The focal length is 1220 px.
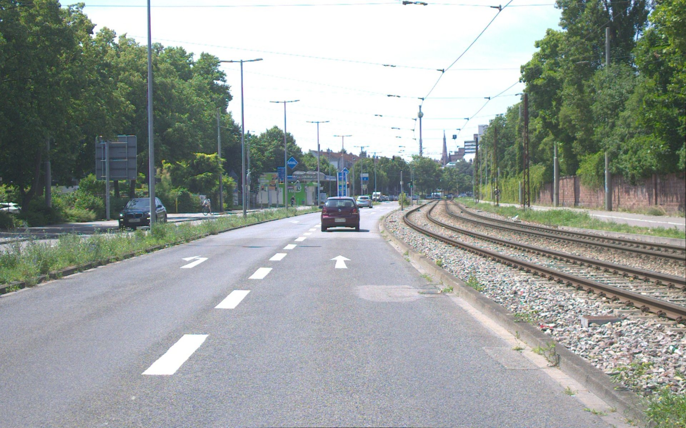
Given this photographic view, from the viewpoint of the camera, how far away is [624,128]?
66.6 m

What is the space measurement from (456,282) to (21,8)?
4632 centimetres

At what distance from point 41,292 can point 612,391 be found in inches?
481

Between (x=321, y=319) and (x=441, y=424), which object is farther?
(x=321, y=319)

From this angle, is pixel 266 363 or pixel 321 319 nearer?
pixel 266 363

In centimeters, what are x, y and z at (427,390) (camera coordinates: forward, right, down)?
(965, 68, 142)

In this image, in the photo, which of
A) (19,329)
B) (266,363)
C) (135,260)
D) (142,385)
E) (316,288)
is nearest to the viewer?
(142,385)

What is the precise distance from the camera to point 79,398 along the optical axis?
9149 mm

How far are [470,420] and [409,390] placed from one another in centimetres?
126

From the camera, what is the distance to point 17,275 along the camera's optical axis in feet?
64.7

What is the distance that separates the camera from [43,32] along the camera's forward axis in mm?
63960

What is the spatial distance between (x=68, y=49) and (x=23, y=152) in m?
6.22

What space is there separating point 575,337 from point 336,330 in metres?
2.99

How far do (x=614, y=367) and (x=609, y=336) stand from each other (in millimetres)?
1932

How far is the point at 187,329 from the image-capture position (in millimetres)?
13614

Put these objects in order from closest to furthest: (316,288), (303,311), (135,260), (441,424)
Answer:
(441,424)
(303,311)
(316,288)
(135,260)

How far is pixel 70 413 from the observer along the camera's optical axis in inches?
334

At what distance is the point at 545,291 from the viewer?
17631 millimetres

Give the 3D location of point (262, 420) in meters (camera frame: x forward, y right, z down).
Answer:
(8.25, -0.53, 1.42)

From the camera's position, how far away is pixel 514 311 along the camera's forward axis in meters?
14.8

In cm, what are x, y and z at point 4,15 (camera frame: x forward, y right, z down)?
(5971, -1638, -943)

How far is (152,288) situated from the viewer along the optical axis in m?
20.2

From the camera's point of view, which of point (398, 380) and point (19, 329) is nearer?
point (398, 380)
